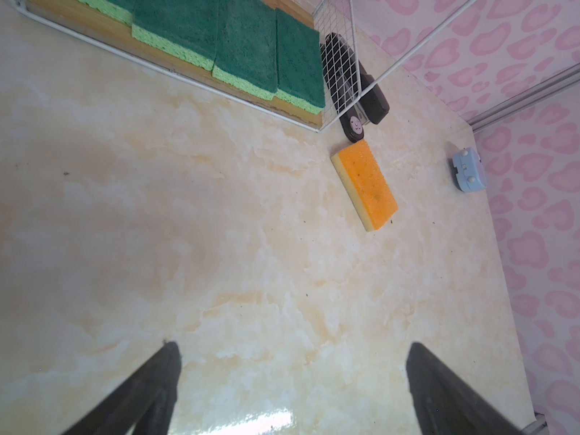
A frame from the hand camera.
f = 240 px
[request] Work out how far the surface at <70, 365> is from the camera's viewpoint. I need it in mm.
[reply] 160
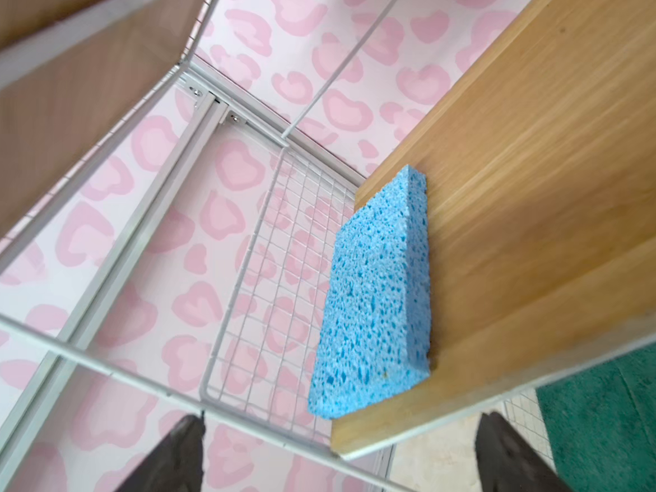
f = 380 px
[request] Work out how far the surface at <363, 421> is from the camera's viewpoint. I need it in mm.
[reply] 179
